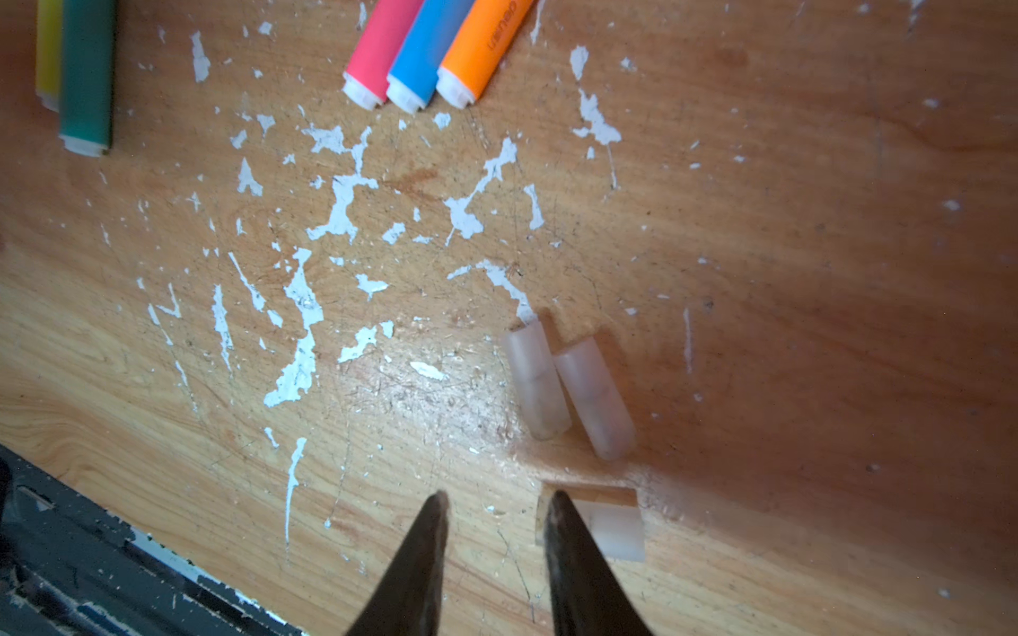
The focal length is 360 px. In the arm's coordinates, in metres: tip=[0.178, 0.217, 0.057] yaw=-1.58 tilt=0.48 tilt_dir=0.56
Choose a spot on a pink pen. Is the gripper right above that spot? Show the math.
Pink pen: at (379, 49)
Where the gripper would land: (523, 441)
Offset right in the picture ~ -0.047 m
Offset up in the picture ~ 0.133 m
Picture right, in the arm's axes = (cos(yaw), sin(yaw)) = (cos(-1.58), sin(-1.58)) = (-0.009, -1.000)
Picture up, in the arm's axes = (-sin(yaw), cos(yaw)) = (1.000, -0.009)
Move = offset right * picture right + offset up * picture up = -0.047 * (-0.009, -1.000) + 0.133 * (1.000, -0.009) = (0.133, 0.046) m
Goal = tip + move = (0.178, 0.217) + (0.133, 0.046) = (0.311, 0.263) m
Distance to move = sqrt(0.133**2 + 0.046**2) = 0.141 m
Lined up (within 0.02 m)? 0.141 >= 0.02, so no
